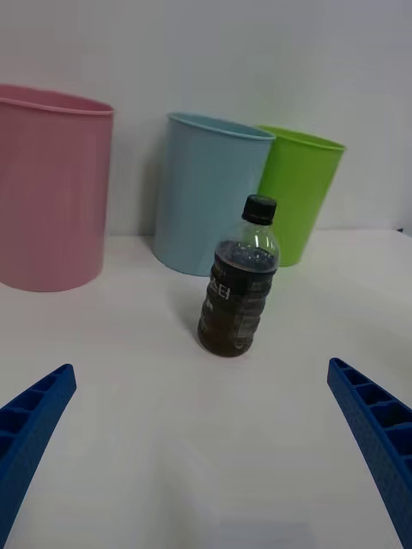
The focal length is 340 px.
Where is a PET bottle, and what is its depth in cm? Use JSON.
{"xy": [239, 286], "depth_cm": 34.5}
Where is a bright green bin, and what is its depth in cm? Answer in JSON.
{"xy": [300, 204], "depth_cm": 56.4}
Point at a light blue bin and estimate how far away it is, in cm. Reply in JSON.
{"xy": [209, 204], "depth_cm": 48.1}
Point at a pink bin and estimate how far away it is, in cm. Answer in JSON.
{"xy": [49, 197], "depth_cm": 37.4}
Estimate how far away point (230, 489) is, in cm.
25.8
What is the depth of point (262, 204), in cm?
31.9
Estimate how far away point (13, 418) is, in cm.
12.0
